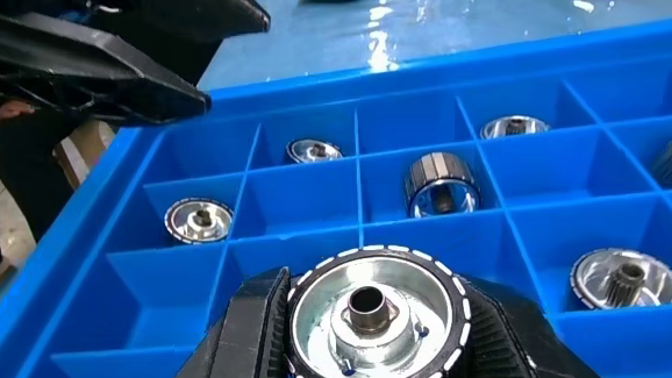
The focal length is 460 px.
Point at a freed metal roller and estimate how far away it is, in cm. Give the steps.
Location: (441, 186)
Edges: (405, 187), (473, 179)
Size in the image = sqrt((473 - 405)^2 + (187 - 179)^2) = 68 px
Physical size ≈ 2.7 cm
Depth = focal length * physical size / size in the image = 460 * 2.7 / 68 = 18.3 cm
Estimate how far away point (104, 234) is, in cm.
18.9
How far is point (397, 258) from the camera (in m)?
0.092
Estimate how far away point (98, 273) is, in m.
0.176
